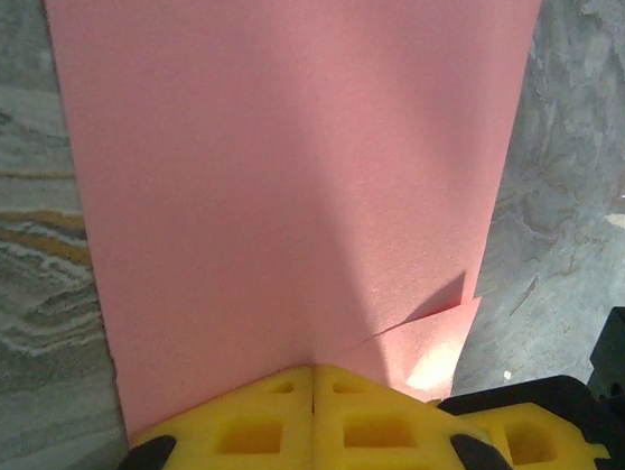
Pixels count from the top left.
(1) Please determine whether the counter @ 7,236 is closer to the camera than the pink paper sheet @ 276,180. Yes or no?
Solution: yes
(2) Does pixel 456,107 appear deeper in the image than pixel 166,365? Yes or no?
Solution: yes
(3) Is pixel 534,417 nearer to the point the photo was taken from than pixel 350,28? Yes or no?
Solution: no
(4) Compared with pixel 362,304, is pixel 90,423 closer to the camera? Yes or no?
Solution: yes
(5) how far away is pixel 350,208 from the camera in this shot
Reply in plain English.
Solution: That's 85 millimeters.
